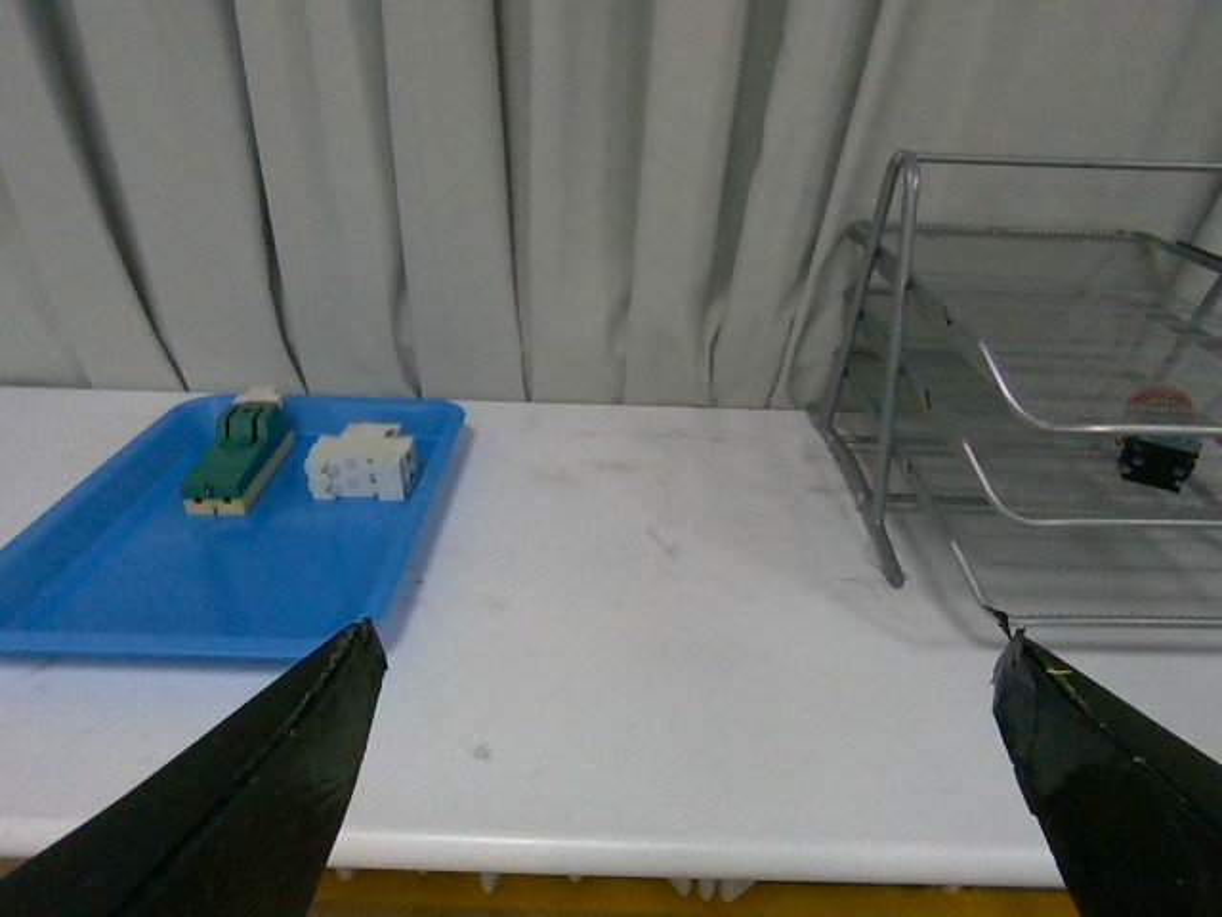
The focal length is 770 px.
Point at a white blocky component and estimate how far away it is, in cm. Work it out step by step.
Position in the image: (359, 465)
Edge pixels: (306, 460), (417, 463)
Size in pixels = √((417 - 306)² + (463 - 460)²) = 111 px
True size ≈ 8.5 cm
Distance from the camera = focal length · true size / size in pixels = 770 · 8.5 / 111 = 59.0 cm
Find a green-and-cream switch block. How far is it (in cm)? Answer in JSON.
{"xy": [239, 457], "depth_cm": 60.8}
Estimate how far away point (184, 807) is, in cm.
6.6
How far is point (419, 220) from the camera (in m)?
0.654
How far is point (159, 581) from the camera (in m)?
0.518
